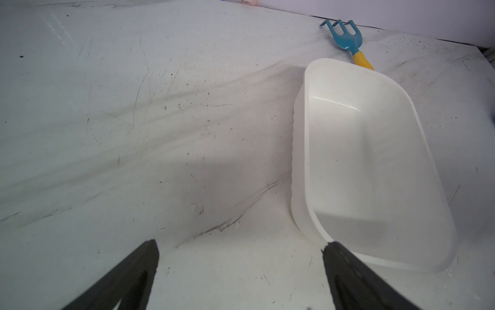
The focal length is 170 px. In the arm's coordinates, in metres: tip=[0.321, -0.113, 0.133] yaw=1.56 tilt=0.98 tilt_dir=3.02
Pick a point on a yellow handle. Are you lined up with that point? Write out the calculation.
Yellow handle: at (362, 60)
Where the gripper would land if lowered vertically: (227, 253)
Error right in the picture ≈ 0.256 m
Error up in the picture ≈ 0.313 m
Picture right, in the arm's axes = (cos(yaw), sin(yaw)) = (cos(1.56), sin(1.56)) = (0.011, 1.000)
Picture up, in the arm's axes = (-sin(yaw), cos(yaw)) = (-1.000, 0.011)
Move = error right * picture right + error up * picture up = 0.256 * (0.011, 1.000) + 0.313 * (-1.000, 0.011) = (-0.310, 0.259) m
Goal = tip + move = (0.321, -0.113) + (-0.310, 0.259) = (0.011, 0.146) m
Length of the move = sqrt((-0.310)^2 + 0.259^2) = 0.404 m
Lined up (within 0.02 m)? 0.404 >= 0.02, so no
